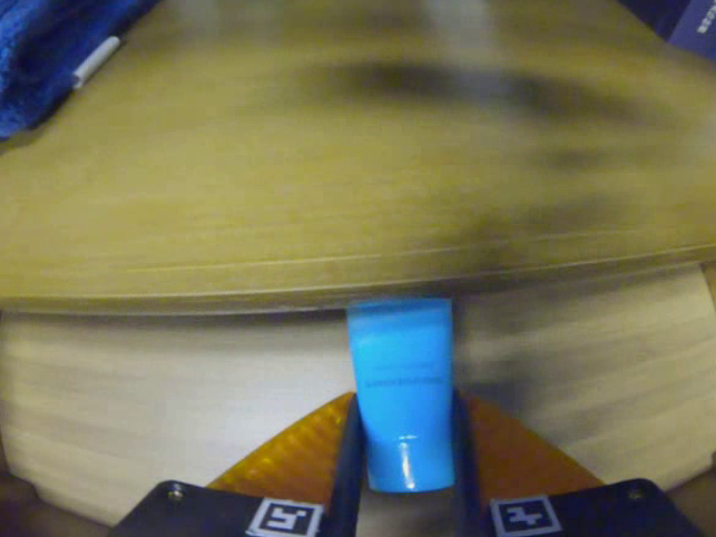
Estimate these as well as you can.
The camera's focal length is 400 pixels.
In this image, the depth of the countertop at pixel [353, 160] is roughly 9.1 cm.
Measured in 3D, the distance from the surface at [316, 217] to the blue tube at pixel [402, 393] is 8.1 cm.
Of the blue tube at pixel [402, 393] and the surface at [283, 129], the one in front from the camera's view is the surface at [283, 129].
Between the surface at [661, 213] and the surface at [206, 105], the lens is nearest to the surface at [661, 213].
